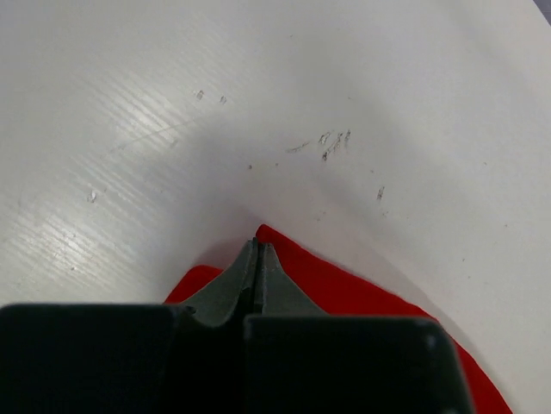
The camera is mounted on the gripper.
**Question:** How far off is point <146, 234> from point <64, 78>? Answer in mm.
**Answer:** Around 90 millimeters.

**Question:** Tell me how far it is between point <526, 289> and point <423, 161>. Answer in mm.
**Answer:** Around 150 millimeters.

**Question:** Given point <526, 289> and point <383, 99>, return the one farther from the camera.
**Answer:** Point <526, 289>.

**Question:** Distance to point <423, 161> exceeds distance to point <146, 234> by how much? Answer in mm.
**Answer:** Around 38 millimeters.

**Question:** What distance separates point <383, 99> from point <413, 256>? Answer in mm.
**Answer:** Around 111 millimeters.

